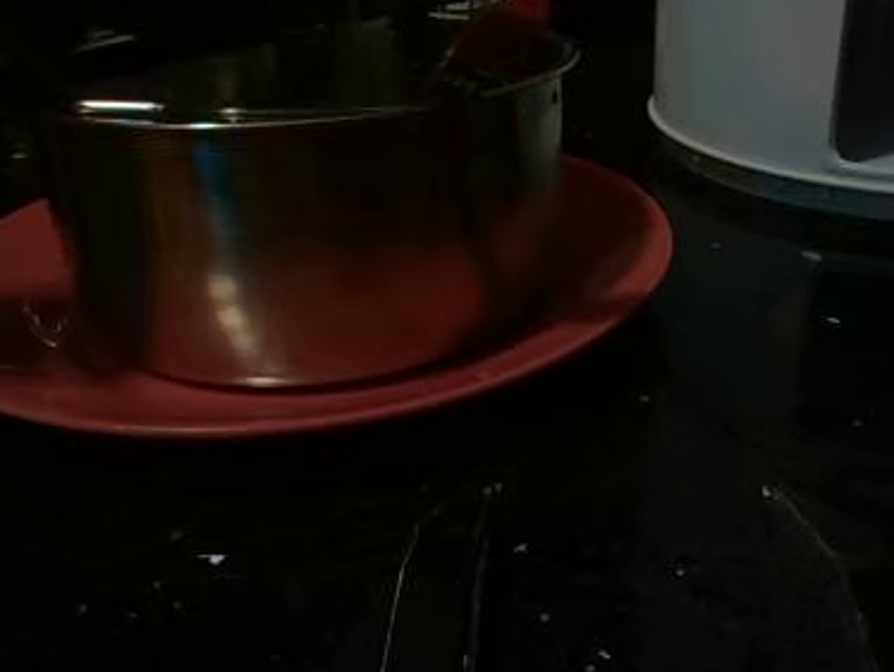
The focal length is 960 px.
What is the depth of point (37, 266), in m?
0.297
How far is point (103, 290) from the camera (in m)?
0.249
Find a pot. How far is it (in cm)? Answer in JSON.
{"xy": [283, 214], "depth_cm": 22.2}
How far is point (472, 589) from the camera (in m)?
0.085
